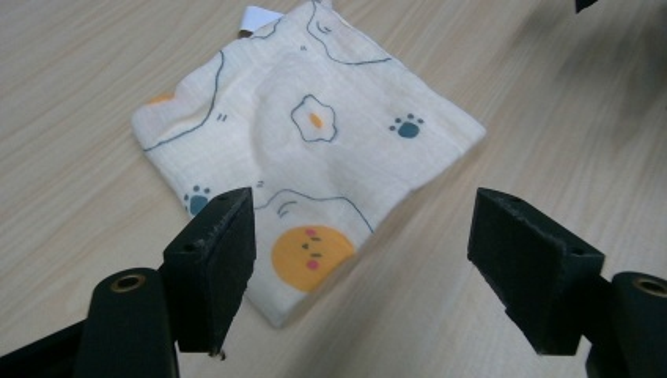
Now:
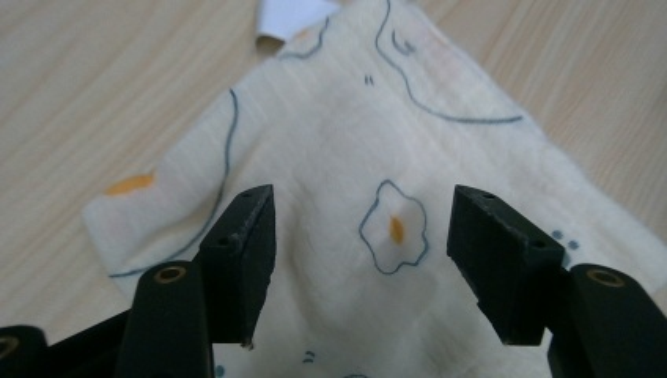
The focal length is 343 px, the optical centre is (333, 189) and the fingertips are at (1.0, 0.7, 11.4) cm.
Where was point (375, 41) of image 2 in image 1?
[306, 27]
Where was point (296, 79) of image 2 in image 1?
[260, 48]
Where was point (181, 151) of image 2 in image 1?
[191, 79]
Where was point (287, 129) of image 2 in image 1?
[252, 71]
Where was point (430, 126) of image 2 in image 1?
[339, 69]
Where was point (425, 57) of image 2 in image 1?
[336, 33]
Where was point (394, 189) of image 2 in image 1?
[315, 100]
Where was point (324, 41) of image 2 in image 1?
[277, 29]
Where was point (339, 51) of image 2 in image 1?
[285, 33]
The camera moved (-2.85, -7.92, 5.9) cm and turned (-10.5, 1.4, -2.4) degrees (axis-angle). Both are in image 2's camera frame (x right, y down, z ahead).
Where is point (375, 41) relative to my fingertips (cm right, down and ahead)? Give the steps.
Same point in image 1: (306, 27)
Lens distortion: small
Corrected for the turn = (306, 27) rotated by (10.5, -1.4, 2.4) degrees = (303, -60)
Disparity in y = -60 - 41 = -101 px
Pixels from centre = -60 - 189 = -249 px
Depth = (focal length * move down - pixels from centre * move ahead) / disparity = (343 * (-7.92) - (-249) * 5.9) / (-101) = (-2716.56 - (-1469.1)) / (-101) = -1247.46 / (-101) = 12.4 cm
Right of the camera = (x - centre x) * depth / focal length = (375 - 333) * 12.4 / 343 = 1.5 cm
Down from the camera = (y - centre y) * depth / focal length = (41 - 189) * 12.4 / 343 = -5.4 cm
From the fingertips = (right, down, depth) - fingertips = (1.5, -5.4, 12.4) - (1.0, 0.7, 11.4) = (0.5, -6.1, 1.0) cm
Between the fingers? no
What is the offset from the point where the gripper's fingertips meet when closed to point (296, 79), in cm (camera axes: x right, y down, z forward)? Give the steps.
Same point in image 1: (260, 48)
Lens distortion: small
Corrected for the turn = (260, 48) rotated by (10.5, -1.4, 2.4) degrees = (251, -37)
Disparity in y = -37 - 79 = -116 px
Pixels from centre = -37 - 189 = -226 px
Depth = (focal length * move down - pixels from centre * move ahead) / disparity = (343 * (-7.92) - (-226) * 5.9) / (-116) = (-2716.56 - (-1333.4)) / (-116) = -1383.16 / (-116) = 11.9 cm
Right of the camera = (x - centre x) * depth / focal length = (296 - 333) * 11.9 / 343 = -1.3 cm
Down from the camera = (y - centre y) * depth / focal length = (79 - 189) * 11.9 / 343 = -3.8 cm
From the fingertips = (right, down, depth) - fingertips = (-1.3, -3.8, 11.9) - (1.0, 0.7, 11.4) = (-2.3, -4.5, 0.5) cm
Between the fingers? no
